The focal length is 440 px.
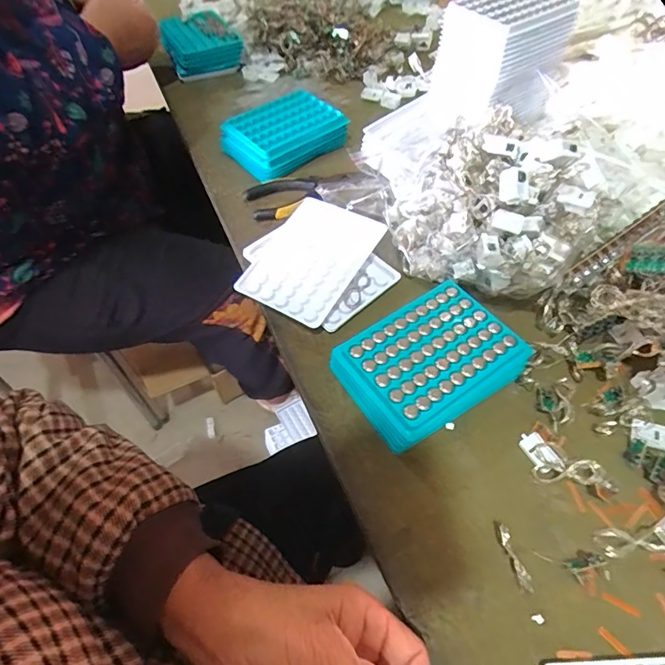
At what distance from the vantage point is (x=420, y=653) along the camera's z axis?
0.243 meters

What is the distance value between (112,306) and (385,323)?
0.436 metres

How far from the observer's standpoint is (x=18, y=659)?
0.606 feet

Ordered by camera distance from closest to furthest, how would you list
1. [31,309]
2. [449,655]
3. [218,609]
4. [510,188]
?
1. [218,609]
2. [449,655]
3. [510,188]
4. [31,309]

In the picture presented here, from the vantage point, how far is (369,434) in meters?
0.341

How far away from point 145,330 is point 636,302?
0.615 metres

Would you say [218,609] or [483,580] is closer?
[218,609]

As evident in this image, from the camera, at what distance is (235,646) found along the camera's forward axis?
21.8cm

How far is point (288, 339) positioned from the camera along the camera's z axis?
0.390 m

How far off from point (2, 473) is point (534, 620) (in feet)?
1.094

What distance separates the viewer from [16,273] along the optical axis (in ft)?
1.826

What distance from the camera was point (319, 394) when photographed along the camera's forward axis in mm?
358

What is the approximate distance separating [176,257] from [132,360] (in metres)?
0.387

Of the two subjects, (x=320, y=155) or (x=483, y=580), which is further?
(x=320, y=155)

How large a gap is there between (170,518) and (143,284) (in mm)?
428

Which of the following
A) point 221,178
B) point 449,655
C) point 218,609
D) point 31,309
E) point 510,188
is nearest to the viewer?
point 218,609

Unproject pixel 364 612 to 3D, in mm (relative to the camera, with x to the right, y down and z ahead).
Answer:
(17, 156, 244)

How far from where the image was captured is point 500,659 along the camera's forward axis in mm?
264

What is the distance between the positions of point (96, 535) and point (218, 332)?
49.1 cm

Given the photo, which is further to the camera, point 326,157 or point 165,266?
point 165,266

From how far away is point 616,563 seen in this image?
0.294 metres

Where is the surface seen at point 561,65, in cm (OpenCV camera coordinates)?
(29.6, -34.7, 58.7)

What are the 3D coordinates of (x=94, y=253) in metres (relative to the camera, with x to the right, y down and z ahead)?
(-0.332, -0.110, 0.593)
